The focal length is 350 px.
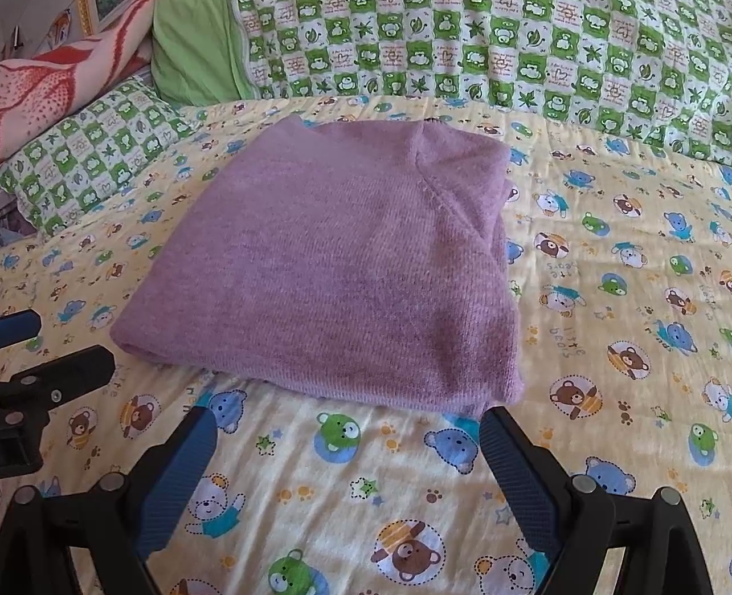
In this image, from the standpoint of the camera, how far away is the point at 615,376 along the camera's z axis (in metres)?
0.166

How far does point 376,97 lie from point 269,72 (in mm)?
209

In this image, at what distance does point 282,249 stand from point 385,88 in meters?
0.417

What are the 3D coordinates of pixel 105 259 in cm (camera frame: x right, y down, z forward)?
(-29.8, -4.7, 32.0)

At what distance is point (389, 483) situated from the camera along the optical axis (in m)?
0.147

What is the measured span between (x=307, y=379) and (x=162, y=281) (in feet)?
0.382

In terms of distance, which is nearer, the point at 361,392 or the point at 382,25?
the point at 361,392

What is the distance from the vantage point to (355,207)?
214 millimetres

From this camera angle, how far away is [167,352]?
0.173 metres

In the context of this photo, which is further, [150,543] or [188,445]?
[188,445]

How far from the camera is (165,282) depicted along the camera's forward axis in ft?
0.633

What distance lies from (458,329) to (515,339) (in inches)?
0.99

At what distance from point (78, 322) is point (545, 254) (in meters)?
0.420

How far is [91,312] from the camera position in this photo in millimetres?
253

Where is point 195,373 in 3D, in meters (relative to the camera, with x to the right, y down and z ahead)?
(-0.106, 0.047, 0.197)

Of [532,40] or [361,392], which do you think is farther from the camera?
[532,40]

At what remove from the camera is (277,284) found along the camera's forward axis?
0.184 meters

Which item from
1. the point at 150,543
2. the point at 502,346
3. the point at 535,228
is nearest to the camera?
the point at 150,543

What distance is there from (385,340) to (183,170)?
1.464ft

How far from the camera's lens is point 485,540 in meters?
0.119

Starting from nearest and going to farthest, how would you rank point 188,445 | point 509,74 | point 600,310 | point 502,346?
point 188,445, point 502,346, point 600,310, point 509,74

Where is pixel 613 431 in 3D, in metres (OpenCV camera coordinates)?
(0.131, 0.067, 0.139)

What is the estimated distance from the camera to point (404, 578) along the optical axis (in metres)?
0.113
